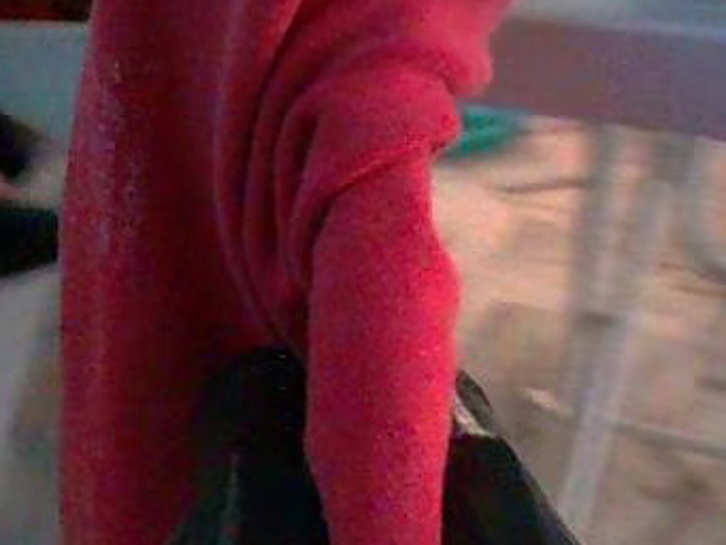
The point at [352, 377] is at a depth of 2.4 inches.
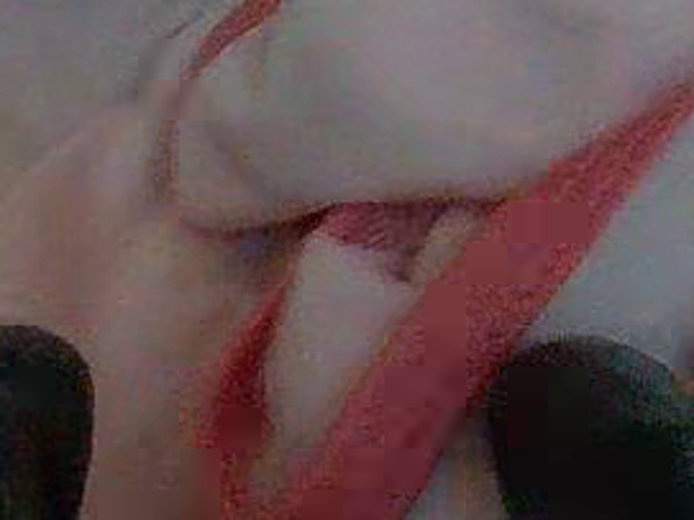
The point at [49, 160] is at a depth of 5.2 inches.
